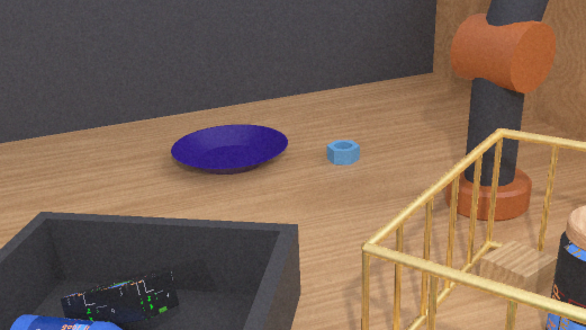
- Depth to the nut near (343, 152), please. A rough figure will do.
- 89 centimeters.
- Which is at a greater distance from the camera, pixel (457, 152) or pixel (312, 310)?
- Pixel (457, 152).
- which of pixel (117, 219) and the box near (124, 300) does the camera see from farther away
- Pixel (117, 219).
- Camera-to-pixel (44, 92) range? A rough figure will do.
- 103 centimeters.
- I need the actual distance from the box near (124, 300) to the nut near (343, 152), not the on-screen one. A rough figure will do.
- 44 centimeters.
